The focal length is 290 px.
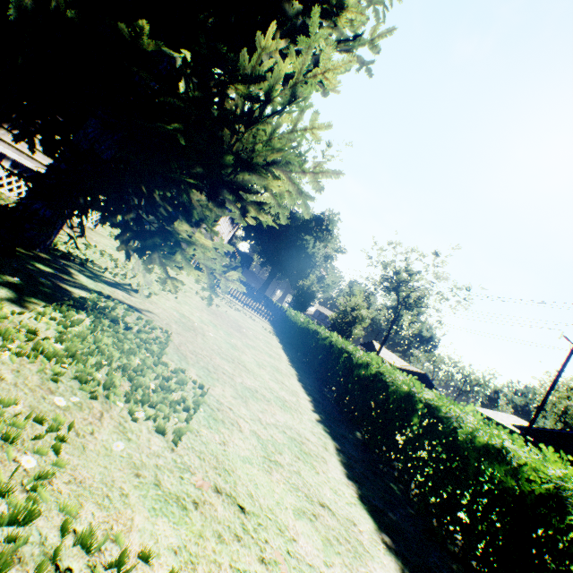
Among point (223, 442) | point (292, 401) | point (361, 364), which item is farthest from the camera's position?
point (361, 364)

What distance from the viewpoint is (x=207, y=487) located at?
229 cm

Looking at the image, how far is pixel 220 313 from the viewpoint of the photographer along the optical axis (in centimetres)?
1142

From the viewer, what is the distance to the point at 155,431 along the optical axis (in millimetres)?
2529

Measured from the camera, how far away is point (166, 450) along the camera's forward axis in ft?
7.86

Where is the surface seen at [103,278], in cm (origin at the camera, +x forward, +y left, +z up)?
(592, 378, 16)

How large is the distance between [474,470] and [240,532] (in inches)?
133

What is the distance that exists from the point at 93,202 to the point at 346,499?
6.18 meters

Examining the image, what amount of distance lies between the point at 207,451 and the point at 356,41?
7.28 metres

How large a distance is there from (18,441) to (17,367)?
2.73 feet

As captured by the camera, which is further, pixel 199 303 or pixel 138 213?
pixel 199 303

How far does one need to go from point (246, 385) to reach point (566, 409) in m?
72.0

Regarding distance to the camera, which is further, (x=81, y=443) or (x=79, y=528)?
(x=81, y=443)

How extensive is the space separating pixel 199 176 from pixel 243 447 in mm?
4138

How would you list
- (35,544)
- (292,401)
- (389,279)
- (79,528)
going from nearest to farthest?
(35,544) < (79,528) < (292,401) < (389,279)

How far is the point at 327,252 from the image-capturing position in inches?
2810

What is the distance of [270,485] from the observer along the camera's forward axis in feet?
9.32

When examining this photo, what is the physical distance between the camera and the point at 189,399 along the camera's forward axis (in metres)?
3.44

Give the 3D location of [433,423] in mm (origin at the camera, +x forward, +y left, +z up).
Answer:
(4855, -2496, -2314)

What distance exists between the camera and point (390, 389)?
6375 millimetres

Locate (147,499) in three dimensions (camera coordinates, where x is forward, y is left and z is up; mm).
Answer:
(1874, 911, -1391)

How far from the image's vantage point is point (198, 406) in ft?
10.8
